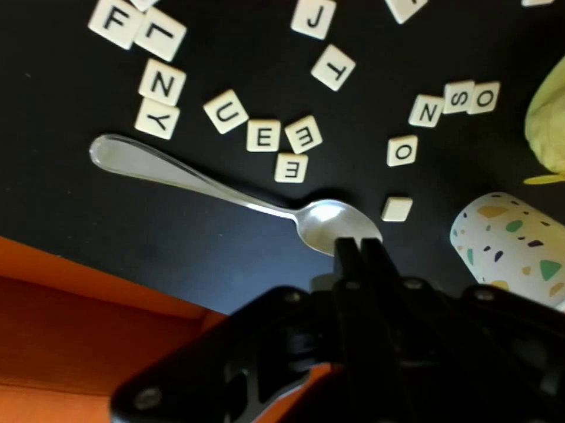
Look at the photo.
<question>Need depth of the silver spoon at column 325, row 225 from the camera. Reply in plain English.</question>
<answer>The distance from the camera to the silver spoon at column 325, row 225 is 30.7 centimetres.</answer>
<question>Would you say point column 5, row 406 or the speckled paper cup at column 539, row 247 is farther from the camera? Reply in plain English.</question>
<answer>Out of point column 5, row 406 and the speckled paper cup at column 539, row 247, the one further from the camera is point column 5, row 406.</answer>
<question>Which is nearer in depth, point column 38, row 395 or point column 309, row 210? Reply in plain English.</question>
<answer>Between point column 38, row 395 and point column 309, row 210, the one that comes first in depth is point column 309, row 210.</answer>
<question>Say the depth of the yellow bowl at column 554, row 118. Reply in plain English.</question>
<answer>The yellow bowl at column 554, row 118 appears at a camera distance of 26.2 centimetres.</answer>
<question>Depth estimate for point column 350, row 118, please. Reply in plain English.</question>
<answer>In camera coordinates, point column 350, row 118 has a depth of 26.7 centimetres.</answer>
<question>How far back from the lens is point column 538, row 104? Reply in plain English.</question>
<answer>The estimated depth of point column 538, row 104 from the camera is 27.9 centimetres.</answer>
